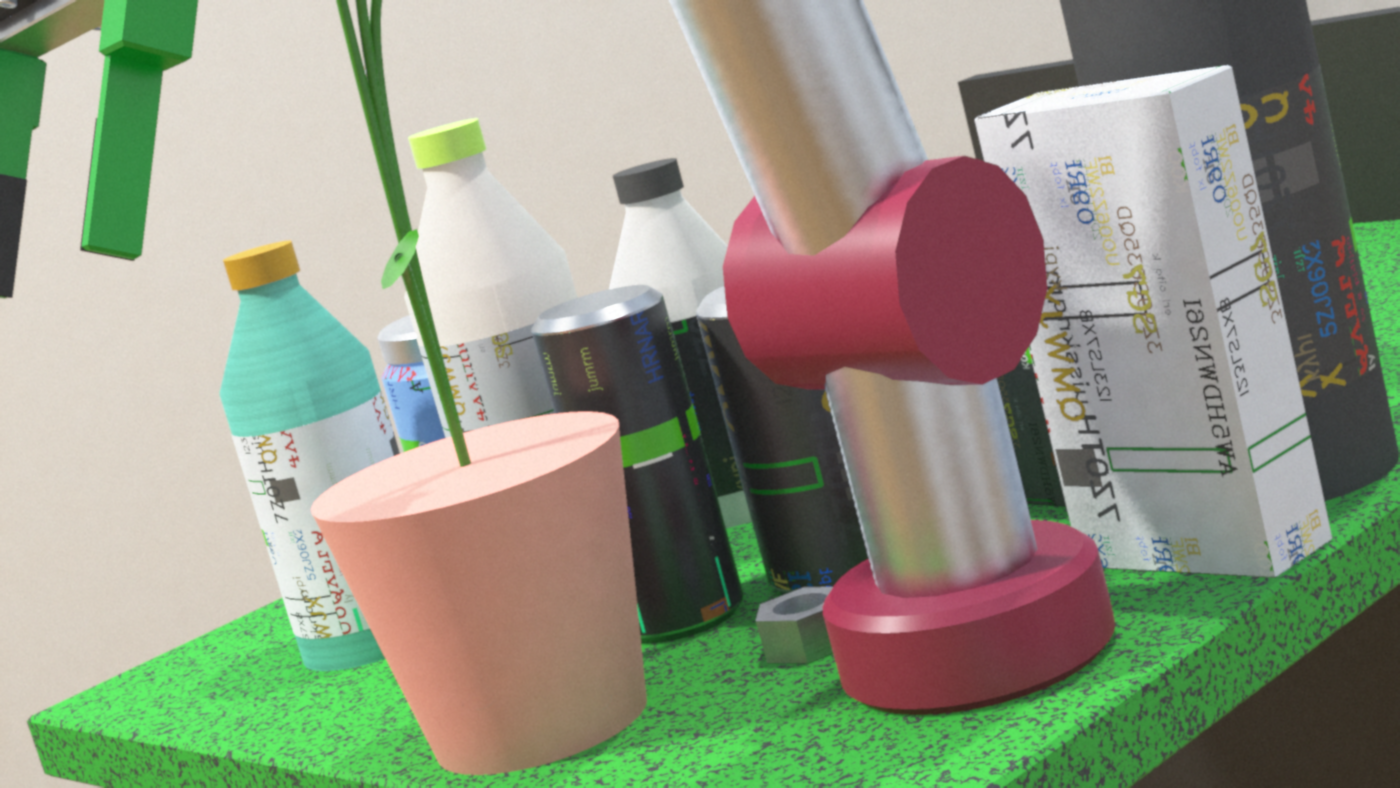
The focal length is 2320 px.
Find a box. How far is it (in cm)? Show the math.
Location: (1163, 327)
Endpoints: (1101, 84), (1205, 573)
Apparent size = sqrt((1205 - 1101)**2 + (573 - 84)**2) = 500 px
Real size ~ 17.6 cm
Distance from the camera = focal length * real size / apparent size = 2320 * 17.6 / 500 = 81.7 cm
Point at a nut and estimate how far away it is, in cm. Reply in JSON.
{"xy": [795, 627], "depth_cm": 83.7}
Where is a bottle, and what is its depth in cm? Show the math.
Location: (302, 441)
Endpoints: (245, 476), (393, 431)
Apparent size = sqrt((393 - 245)**2 + (476 - 431)**2) = 155 px
Real size ~ 6.5 cm
Distance from the camera = focal length * real size / apparent size = 2320 * 6.5 / 155 = 97.3 cm
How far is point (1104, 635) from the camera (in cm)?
77.0
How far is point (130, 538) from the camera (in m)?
3.66
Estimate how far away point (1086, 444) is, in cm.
84.1
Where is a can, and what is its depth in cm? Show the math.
Location: (660, 451)
Endpoints: (591, 294), (688, 636)
Apparent size = sqrt((688 - 591)**2 + (636 - 294)**2) = 355 px
Real size ~ 13.8 cm
Distance from the camera = focal length * real size / apparent size = 2320 * 13.8 / 355 = 90.2 cm
